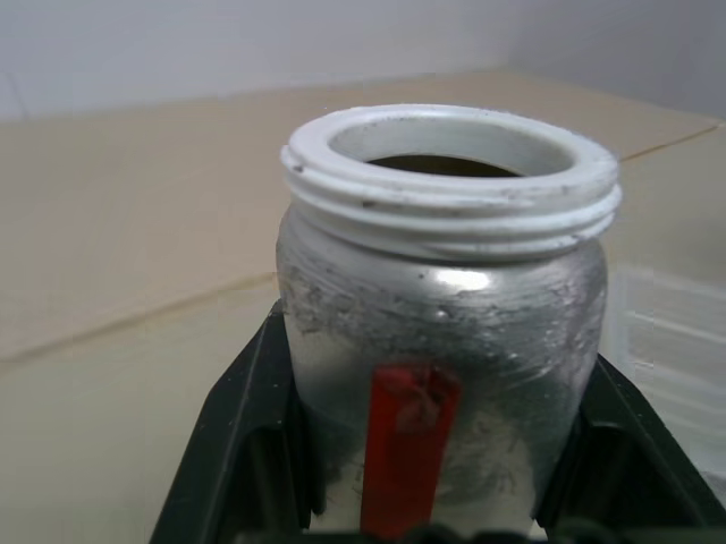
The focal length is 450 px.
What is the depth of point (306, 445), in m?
0.07
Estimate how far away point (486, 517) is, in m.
0.06
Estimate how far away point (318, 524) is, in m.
0.07
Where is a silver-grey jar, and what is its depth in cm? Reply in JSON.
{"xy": [474, 274], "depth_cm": 5.2}
